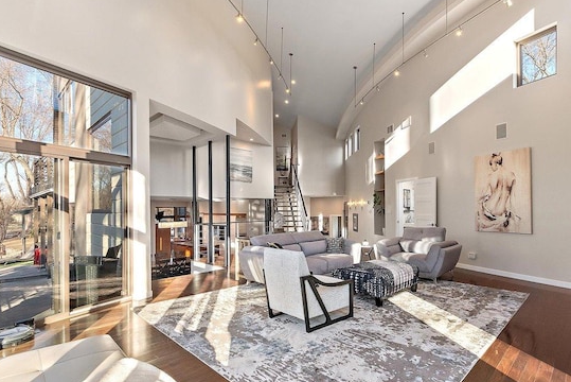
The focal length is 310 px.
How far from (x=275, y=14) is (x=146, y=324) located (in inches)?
257

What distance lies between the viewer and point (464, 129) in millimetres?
7010

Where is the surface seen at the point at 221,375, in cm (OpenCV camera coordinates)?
(-53, 153, 251)

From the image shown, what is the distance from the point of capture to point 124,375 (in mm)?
1209

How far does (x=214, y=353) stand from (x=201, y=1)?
19.7 feet

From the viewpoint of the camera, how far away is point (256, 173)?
9960mm

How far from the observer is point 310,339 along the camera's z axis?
3.17 m

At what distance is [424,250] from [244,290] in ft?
11.7

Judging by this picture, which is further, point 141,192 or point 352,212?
point 352,212

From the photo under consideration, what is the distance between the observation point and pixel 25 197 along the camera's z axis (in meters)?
3.72

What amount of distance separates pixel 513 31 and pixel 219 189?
7.66m

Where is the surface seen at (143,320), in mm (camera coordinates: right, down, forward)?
(-1774, 1630, 3838)

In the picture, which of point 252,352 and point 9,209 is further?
point 9,209

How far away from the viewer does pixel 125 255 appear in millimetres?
4747

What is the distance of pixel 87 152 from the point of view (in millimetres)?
4315

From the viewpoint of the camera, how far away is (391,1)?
6.51 m

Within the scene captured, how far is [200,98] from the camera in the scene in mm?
6139

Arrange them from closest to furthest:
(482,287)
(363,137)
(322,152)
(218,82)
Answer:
1. (482,287)
2. (218,82)
3. (363,137)
4. (322,152)

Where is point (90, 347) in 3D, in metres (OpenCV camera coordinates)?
(-1.21, 0.97, 1.90)

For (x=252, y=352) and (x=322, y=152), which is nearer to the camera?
(x=252, y=352)

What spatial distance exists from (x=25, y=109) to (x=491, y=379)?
544cm

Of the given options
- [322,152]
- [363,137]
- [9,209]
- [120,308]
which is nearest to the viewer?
[9,209]

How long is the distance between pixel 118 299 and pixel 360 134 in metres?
9.78
